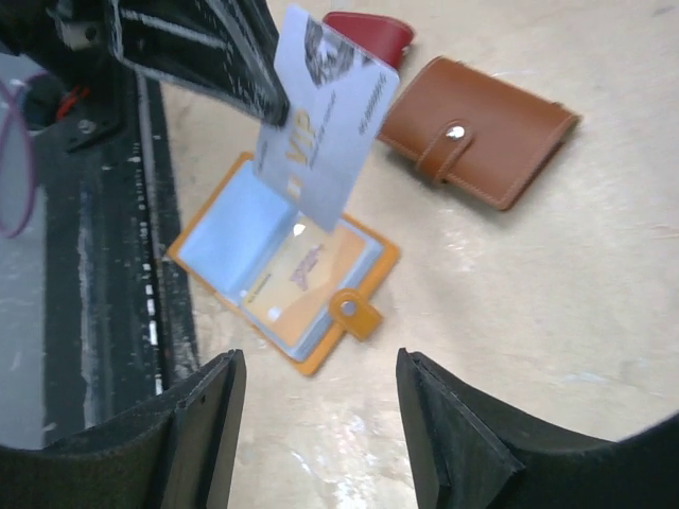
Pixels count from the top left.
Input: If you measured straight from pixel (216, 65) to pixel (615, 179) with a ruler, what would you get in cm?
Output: 23.2 centimetres or so.
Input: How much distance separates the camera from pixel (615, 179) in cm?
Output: About 27.4 centimetres from the camera.
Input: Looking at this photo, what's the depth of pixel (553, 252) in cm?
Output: Somewhere near 27.4 centimetres.
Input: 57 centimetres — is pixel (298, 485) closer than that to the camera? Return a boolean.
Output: True
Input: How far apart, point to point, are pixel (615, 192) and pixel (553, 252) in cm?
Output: Around 5.0 centimetres.
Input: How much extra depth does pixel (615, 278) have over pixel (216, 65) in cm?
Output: Depth difference is 6.2 centimetres.
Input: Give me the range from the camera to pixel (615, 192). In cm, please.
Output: It's 27.2 centimetres away.
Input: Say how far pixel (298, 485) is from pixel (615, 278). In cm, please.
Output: Estimated: 22.3 centimetres.
